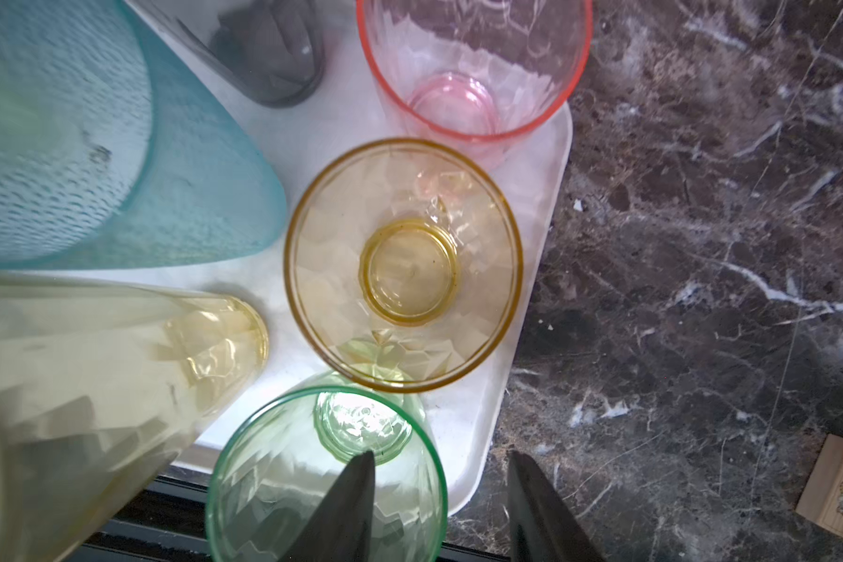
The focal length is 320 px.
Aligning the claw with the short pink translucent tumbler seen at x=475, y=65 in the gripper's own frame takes 2.6cm to the right and 11.7cm up.
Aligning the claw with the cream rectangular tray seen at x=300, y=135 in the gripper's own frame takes 8.2cm to the left and 8.0cm up.
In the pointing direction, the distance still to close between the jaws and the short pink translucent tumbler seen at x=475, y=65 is 17.3cm.
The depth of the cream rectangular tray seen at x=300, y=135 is 19.4cm.
